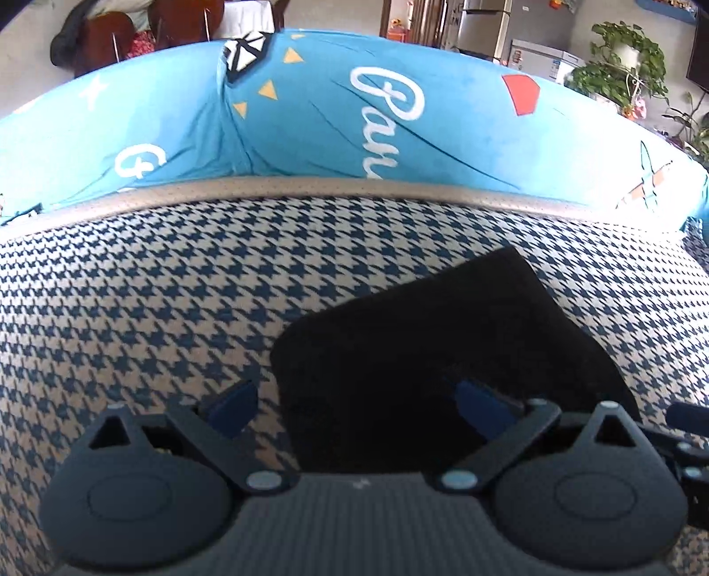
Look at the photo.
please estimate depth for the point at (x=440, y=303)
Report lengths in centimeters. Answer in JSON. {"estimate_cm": 18}
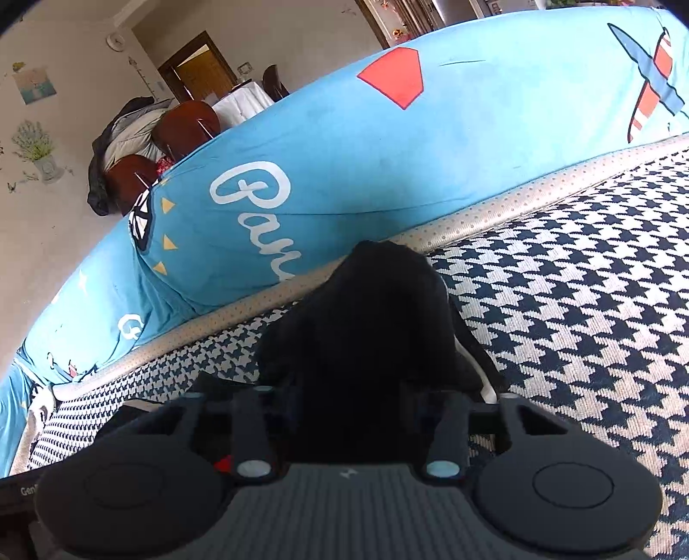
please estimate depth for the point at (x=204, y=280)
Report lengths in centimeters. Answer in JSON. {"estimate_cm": 34}
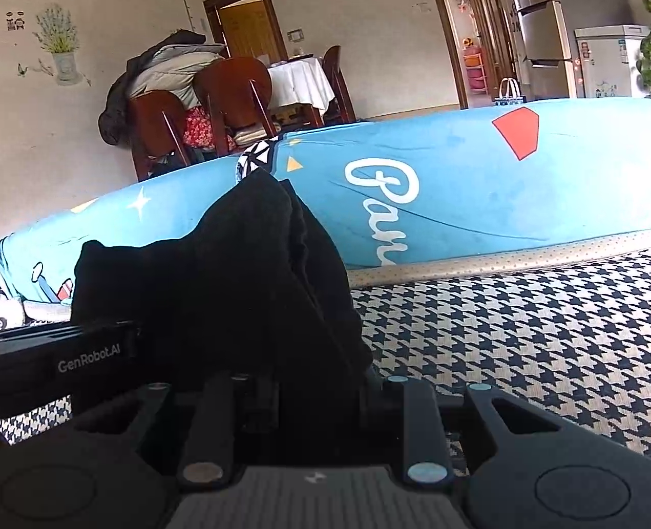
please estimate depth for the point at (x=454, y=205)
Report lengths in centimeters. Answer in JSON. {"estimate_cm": 41}
